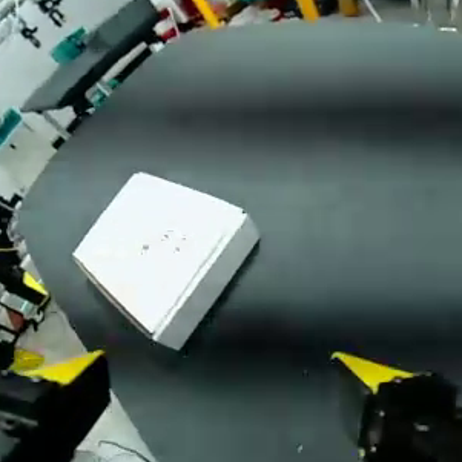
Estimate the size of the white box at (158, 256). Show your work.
Real size ≈ 14.7 cm
Edges: (121, 308), (205, 193)
Size in pixels = √((205 - 121)² + (308 - 193)²) = 142 px
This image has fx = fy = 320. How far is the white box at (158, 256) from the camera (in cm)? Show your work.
Distance = focal length · real size / size in pixels = 320 · 14.7 / 142 = 33.1 cm
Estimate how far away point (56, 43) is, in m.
2.418
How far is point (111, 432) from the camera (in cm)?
100.8
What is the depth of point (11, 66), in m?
2.228
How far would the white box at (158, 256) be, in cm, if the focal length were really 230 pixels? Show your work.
Distance = focal length · real size / size in pixels = 230 · 14.7 / 142 = 23.8 cm
